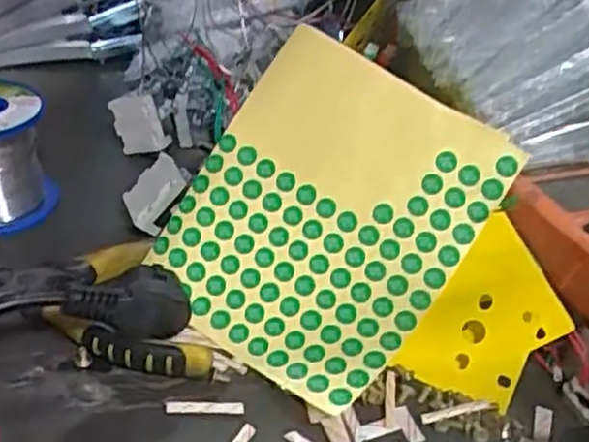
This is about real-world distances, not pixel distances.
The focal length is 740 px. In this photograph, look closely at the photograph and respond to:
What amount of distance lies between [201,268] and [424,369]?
11.5 cm

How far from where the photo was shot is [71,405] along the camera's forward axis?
0.308 metres

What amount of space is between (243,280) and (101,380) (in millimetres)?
80

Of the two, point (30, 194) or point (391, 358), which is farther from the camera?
point (30, 194)

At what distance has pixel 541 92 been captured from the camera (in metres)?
0.423

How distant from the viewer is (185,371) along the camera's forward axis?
32.3 cm

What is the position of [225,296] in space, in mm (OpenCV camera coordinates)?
(-33, 36, 353)

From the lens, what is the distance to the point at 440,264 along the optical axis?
342mm

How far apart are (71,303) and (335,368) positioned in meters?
0.117

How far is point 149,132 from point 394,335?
0.228 m

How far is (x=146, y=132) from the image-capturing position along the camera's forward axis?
0.476m

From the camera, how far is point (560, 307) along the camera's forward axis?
1.093ft

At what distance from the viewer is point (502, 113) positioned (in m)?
0.420

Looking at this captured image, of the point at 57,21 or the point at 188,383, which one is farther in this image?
the point at 57,21

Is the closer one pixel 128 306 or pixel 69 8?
pixel 128 306

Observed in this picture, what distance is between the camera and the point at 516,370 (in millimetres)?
328

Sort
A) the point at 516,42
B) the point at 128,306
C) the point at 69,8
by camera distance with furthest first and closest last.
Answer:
the point at 69,8
the point at 516,42
the point at 128,306

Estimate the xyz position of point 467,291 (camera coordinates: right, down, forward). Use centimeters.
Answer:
(7.8, 3.2, 33.6)

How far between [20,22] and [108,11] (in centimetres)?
7.1

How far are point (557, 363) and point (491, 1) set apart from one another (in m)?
0.201

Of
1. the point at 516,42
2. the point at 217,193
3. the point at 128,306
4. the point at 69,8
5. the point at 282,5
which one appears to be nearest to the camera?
the point at 128,306

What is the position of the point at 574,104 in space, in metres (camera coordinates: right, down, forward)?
(0.163, -0.068, 0.432)

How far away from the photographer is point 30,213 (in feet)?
1.381
